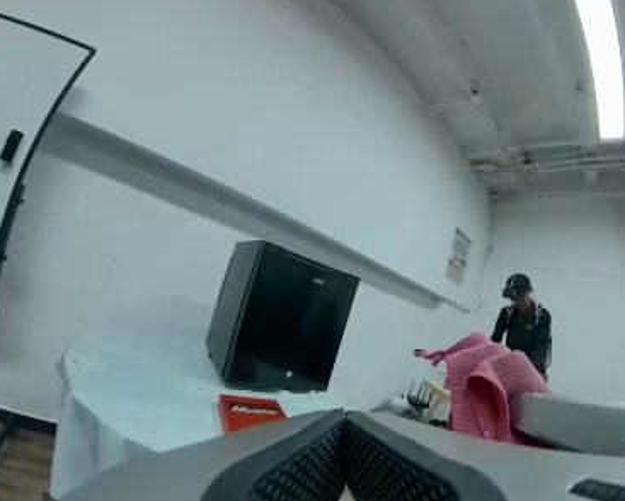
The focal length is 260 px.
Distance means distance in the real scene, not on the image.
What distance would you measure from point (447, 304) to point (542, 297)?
1.047 metres

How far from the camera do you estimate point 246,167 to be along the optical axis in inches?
48.31

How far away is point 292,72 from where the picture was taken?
52.28 inches

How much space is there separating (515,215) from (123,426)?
3.566 meters

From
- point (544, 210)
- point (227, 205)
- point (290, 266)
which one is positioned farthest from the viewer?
point (544, 210)

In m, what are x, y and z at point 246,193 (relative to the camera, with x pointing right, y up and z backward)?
(-0.320, 0.276, -1.233)

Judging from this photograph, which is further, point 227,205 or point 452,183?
point 452,183

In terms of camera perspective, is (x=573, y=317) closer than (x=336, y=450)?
No

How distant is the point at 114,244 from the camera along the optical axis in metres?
1.046

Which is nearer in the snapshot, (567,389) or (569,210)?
(567,389)

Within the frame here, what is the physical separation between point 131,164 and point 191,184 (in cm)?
29.6

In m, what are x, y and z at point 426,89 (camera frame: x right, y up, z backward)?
(0.917, 1.388, -1.882)

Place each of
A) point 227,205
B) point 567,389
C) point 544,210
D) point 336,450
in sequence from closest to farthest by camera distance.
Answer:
point 336,450, point 227,205, point 567,389, point 544,210

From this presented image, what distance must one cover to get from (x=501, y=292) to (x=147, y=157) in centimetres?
323.8

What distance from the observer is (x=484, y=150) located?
2.161m

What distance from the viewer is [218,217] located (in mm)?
1296

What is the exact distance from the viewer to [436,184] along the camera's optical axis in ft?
6.792

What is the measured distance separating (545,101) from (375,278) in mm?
2060

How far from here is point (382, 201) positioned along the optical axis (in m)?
1.711

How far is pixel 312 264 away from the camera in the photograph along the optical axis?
84.7 cm

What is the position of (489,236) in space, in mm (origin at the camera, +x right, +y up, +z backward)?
(2119, 221, -2673)

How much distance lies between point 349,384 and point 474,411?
1879 mm

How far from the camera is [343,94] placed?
1.518 m
